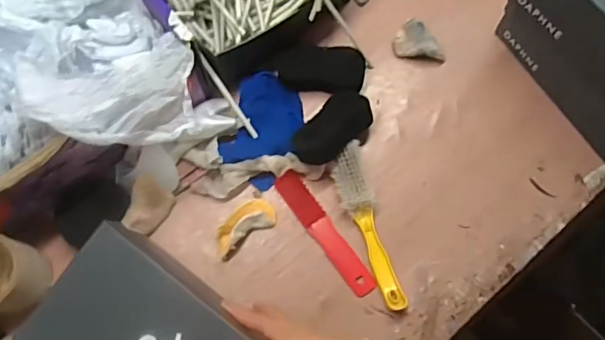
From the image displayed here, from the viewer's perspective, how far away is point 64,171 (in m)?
0.642

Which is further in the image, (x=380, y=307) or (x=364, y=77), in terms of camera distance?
(x=364, y=77)

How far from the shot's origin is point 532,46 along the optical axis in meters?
0.690

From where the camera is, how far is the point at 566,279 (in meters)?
1.169

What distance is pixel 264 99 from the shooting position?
2.284 ft

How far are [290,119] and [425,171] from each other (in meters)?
0.201

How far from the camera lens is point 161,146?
0.678 metres

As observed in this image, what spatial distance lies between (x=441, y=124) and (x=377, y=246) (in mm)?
206

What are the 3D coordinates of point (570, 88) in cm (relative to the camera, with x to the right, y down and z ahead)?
(36.1, -11.0, 67.0)

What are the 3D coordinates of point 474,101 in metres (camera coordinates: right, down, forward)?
(0.249, -0.099, 0.721)

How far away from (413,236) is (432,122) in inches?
6.74

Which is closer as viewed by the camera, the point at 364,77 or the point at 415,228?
the point at 415,228

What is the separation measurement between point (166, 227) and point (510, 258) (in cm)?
45.2

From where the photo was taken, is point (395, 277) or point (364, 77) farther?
point (364, 77)

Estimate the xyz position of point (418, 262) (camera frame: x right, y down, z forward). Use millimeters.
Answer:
(150, 120, 642)

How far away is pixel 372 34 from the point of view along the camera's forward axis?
0.756 meters

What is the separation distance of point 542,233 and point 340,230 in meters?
0.265

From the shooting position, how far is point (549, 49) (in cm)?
65.8

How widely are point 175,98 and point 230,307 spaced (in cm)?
24.3

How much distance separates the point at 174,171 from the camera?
67.8 centimetres

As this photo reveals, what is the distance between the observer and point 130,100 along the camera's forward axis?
54.9 centimetres
